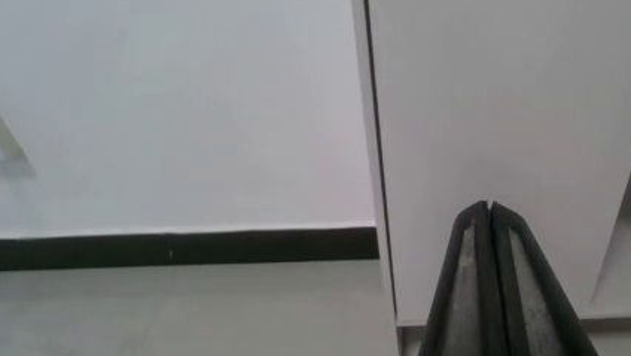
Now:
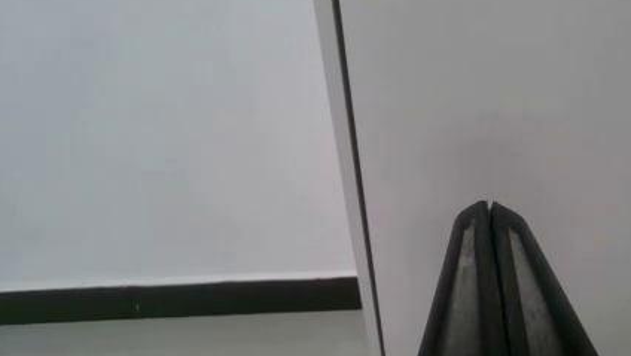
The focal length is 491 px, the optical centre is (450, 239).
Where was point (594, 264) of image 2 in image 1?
[563, 176]
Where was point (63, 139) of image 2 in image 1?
[117, 95]
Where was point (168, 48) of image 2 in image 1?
[212, 14]
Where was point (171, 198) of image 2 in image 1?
[207, 151]
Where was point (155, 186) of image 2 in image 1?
[193, 139]
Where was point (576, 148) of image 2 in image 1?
[544, 72]
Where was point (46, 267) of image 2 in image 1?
[94, 215]
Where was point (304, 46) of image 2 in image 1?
[326, 14]
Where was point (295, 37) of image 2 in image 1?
[319, 6]
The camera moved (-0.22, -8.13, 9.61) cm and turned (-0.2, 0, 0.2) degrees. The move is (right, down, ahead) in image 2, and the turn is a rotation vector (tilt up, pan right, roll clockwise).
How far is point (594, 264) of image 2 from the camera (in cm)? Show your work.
In image 1: (563, 176)
Lens distortion: small
With the camera's turn undone = (563, 176) rotated by (0.2, 0, -0.2) degrees = (563, 174)
Parallax in y = 174 - 264 = -90 px
Pixels from centre = 174 - 239 = -65 px
Depth = (focal length * move down - pixels from centre * move ahead) / parallax = (491 * (-8.13) - (-65) * 9.61) / (-90) = (-3991.83 - (-624.65)) / (-90) = -3367.18 / (-90) = 37.4 cm
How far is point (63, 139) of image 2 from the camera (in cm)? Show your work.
In image 1: (117, 95)
Lens distortion: small
With the camera's turn undone = (117, 95) rotated by (0.2, 0, -0.2) degrees = (116, 94)
Parallax in x = 116 - 63 = 53 px
Pixels from centre = 116 - 450 = -334 px
Depth = (focal length * move right - pixels from centre * move ahead) / parallax = (491 * (-0.22) - (-334) * 9.61) / 53 = (-108.02 - (-3209.74)) / 53 = 3101.72 / 53 = 58.5 cm
